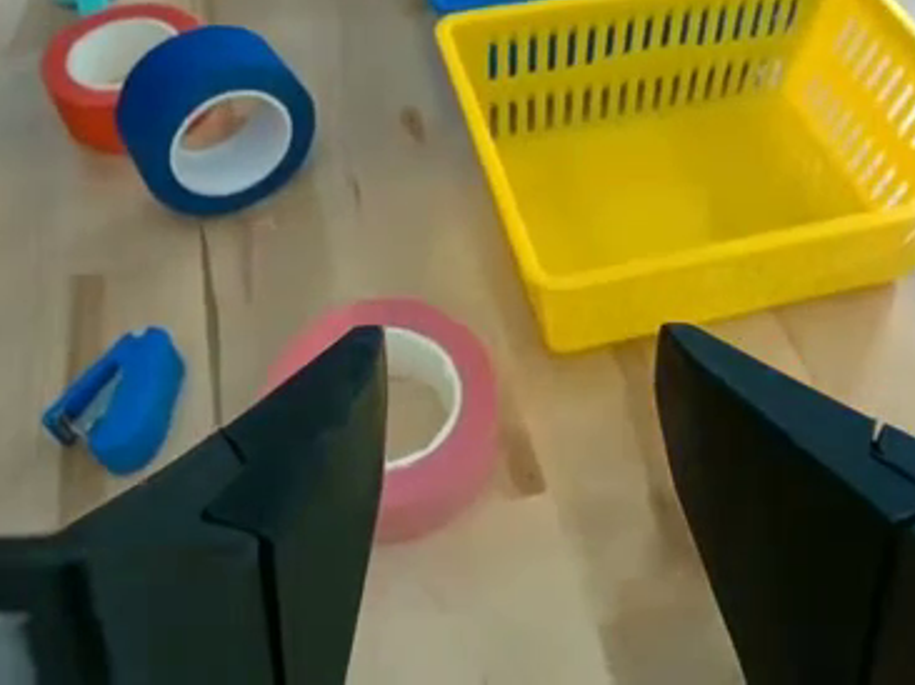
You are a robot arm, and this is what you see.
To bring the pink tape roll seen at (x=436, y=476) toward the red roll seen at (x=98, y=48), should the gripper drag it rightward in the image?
No

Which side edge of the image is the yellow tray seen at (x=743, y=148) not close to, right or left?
Left

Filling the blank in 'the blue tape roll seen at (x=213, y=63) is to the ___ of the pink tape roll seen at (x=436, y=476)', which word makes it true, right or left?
Left

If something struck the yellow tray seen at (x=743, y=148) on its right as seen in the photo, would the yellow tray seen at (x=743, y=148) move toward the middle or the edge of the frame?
The middle

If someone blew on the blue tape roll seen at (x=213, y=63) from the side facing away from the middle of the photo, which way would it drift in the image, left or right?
Right

